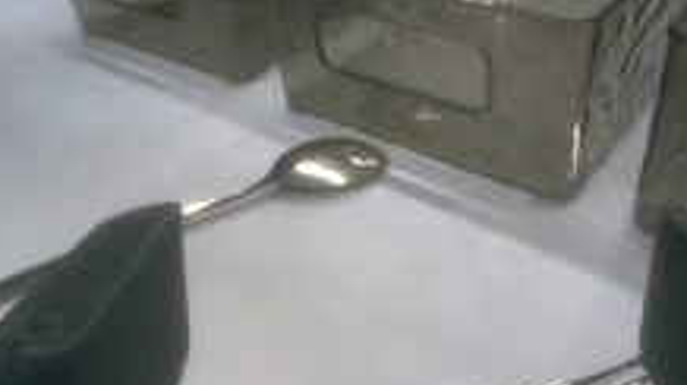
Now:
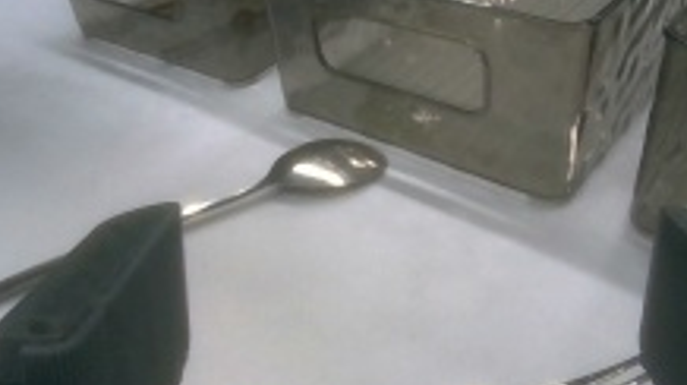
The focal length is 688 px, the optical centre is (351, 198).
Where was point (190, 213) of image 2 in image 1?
[190, 212]
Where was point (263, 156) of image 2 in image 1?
[264, 154]
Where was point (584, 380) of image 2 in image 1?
[588, 380]
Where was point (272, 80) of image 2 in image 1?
[273, 78]
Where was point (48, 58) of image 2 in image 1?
[49, 57]
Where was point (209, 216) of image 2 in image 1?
[209, 215]
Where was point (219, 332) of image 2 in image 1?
[220, 332]
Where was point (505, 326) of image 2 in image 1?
[508, 326]
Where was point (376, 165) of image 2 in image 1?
[378, 164]
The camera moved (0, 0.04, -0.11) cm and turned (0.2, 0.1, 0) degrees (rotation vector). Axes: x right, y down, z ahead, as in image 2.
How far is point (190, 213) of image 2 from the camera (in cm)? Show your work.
In image 1: (190, 212)
Lens distortion: small
Without the rotation = (190, 212) rotated by (-0.2, -0.1, 0) degrees = (189, 214)
Parallax in x = 189 − 190 = -1 px, too small to triangulate
Estimated depth ≈ 28.5 cm
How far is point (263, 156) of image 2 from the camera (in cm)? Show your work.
In image 1: (264, 154)
Lens distortion: small
Without the rotation = (264, 154) rotated by (-0.2, -0.1, 0) degrees = (263, 156)
Parallax in x = 263 − 263 = 0 px, too small to triangulate
Estimated depth ≈ 31.4 cm
